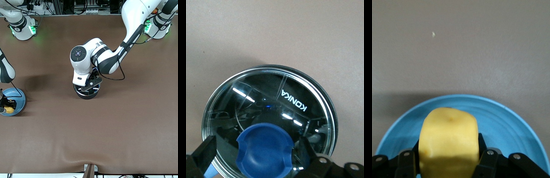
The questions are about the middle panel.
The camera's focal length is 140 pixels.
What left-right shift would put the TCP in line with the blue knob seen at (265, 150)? Compared with the fingertips, the blue knob seen at (265, 150) sits off to the side by 9 millimetres right.
